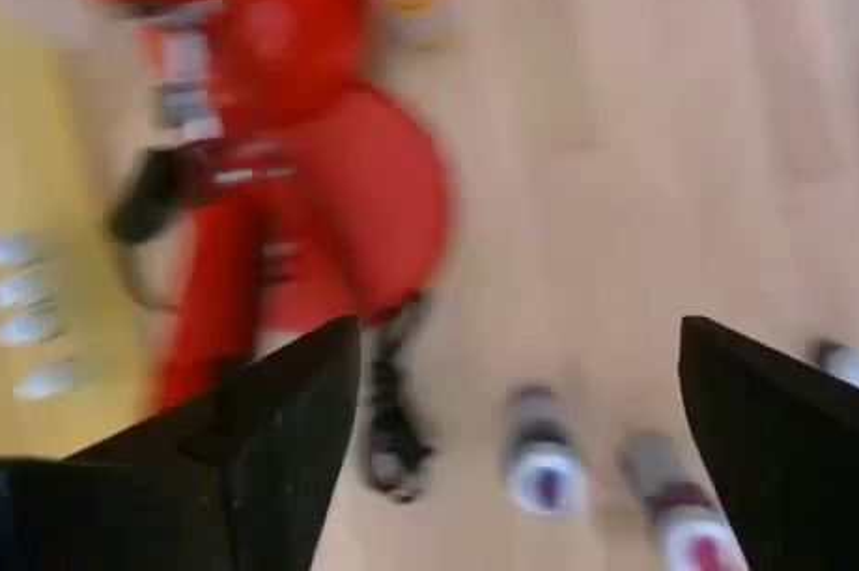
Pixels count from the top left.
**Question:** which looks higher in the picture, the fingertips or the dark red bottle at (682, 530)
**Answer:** The fingertips.

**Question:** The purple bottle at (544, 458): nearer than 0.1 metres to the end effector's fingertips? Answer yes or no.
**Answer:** No.

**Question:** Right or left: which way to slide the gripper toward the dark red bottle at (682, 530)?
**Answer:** Right.

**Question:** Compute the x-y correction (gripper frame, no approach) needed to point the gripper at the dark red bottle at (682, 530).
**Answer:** 81 millimetres to the right, 148 millimetres down.

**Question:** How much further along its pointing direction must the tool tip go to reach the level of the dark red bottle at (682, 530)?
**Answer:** ~102 millimetres.

